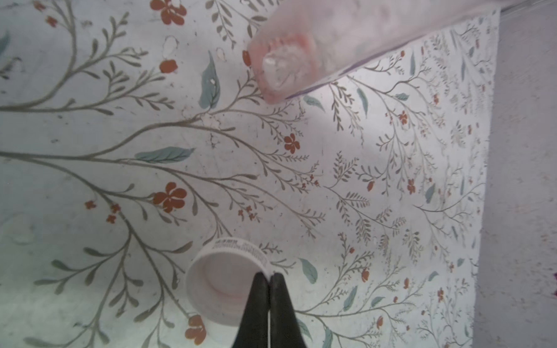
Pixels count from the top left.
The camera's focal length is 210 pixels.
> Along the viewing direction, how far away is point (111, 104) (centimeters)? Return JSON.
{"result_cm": 9.6}
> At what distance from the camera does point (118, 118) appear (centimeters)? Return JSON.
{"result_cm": 9.8}
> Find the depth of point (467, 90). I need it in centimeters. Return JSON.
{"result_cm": 35.0}
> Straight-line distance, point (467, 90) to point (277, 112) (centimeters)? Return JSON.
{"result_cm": 37.9}
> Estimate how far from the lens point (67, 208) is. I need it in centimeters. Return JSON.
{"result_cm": 8.9}
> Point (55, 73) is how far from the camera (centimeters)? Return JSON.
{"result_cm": 8.5}
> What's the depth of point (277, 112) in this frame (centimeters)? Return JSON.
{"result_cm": 14.8}
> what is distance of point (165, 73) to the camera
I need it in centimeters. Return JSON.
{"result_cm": 10.9}
